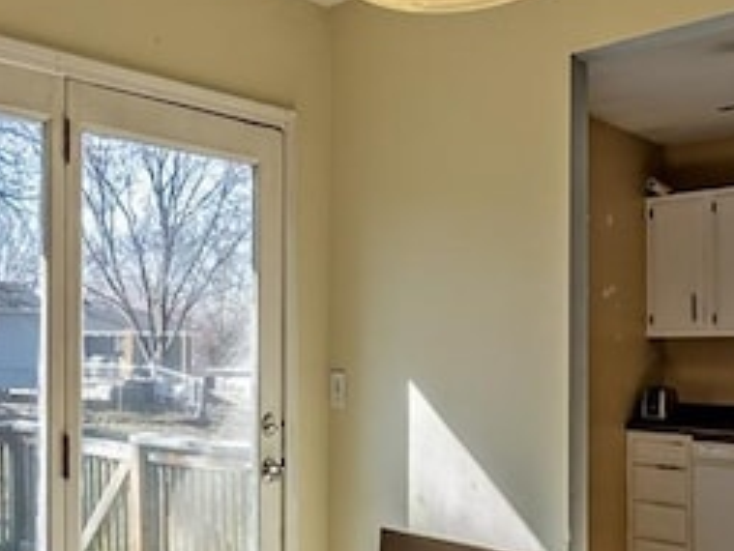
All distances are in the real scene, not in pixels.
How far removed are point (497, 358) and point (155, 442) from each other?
1.05 meters

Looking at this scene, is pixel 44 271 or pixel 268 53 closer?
pixel 44 271

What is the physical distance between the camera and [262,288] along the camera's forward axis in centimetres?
291

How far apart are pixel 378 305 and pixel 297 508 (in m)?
0.74

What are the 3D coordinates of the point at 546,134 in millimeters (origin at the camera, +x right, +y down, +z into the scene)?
(506, -400, 2576)

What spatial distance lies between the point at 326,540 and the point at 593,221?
7.52 feet

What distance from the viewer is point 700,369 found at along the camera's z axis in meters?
5.00

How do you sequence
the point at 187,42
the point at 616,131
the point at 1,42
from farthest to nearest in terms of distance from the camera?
the point at 616,131 > the point at 187,42 > the point at 1,42

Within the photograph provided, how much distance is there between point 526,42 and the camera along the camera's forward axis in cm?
262

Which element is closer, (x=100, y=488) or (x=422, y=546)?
(x=422, y=546)

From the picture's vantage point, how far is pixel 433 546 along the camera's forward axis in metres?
1.65

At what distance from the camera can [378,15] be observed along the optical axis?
302 centimetres

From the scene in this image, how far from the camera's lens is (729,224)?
4679 mm

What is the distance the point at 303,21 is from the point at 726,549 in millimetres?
3182

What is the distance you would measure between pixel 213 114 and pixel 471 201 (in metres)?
0.85

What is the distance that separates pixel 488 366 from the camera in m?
2.68

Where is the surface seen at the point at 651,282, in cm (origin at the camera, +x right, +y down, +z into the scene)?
(153, 4, 493)

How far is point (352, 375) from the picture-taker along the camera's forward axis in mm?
3046

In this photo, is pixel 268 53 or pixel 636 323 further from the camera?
pixel 636 323

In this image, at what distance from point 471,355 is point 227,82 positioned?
115 centimetres

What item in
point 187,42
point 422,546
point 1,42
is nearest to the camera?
point 422,546

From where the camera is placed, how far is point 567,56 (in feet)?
8.30

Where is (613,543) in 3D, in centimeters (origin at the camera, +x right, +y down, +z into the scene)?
(126, 139, 462)
